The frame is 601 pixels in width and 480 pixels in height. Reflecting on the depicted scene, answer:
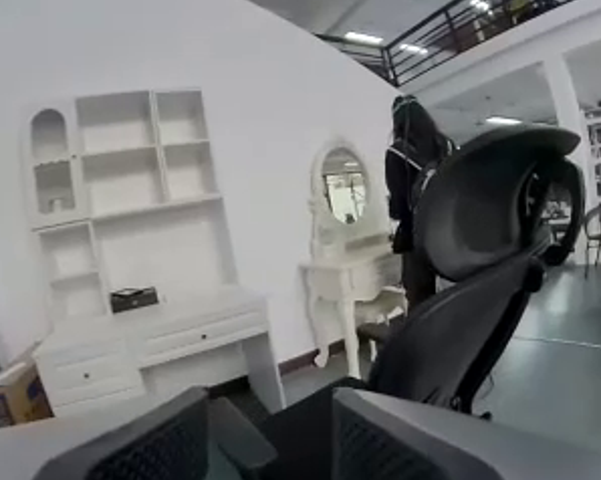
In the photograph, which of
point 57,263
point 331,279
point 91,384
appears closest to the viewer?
point 91,384

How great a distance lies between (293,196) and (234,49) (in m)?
1.060

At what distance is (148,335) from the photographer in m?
1.036

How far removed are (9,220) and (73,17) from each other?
1258mm

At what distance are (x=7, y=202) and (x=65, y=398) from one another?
1047mm

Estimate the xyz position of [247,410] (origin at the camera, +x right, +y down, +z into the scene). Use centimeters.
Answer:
(-28.8, 96.9, 156.6)

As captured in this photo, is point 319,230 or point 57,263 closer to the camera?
point 57,263

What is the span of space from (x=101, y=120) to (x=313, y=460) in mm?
1799

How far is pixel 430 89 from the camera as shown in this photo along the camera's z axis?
4321 millimetres

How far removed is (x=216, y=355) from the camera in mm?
1715

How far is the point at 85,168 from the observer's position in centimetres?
127.6

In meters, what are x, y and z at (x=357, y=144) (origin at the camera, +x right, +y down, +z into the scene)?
(0.441, -0.724, 2.253)

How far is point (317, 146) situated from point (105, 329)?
170.4 centimetres

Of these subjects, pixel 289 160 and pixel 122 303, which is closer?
pixel 122 303

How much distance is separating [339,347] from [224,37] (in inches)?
88.77

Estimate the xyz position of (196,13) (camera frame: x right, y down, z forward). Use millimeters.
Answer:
(-649, -1503, 1661)

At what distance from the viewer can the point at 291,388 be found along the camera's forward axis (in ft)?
5.751

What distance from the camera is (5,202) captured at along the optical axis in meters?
1.135

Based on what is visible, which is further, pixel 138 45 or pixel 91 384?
pixel 138 45

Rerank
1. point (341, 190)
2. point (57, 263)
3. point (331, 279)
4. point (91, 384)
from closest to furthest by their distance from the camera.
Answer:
point (91, 384)
point (57, 263)
point (331, 279)
point (341, 190)

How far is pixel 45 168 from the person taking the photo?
109.6 centimetres

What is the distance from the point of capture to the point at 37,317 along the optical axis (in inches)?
47.14

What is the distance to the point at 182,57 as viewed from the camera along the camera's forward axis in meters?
1.619
